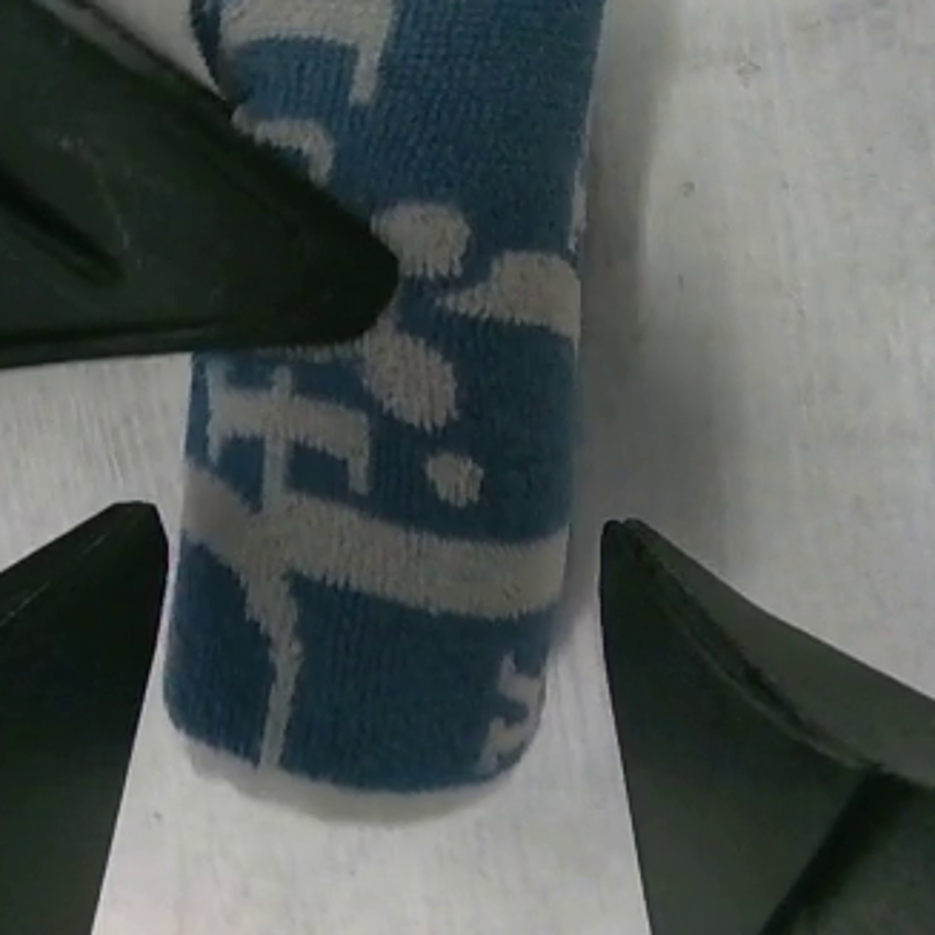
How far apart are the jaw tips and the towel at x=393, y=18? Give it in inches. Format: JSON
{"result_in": 2.6}
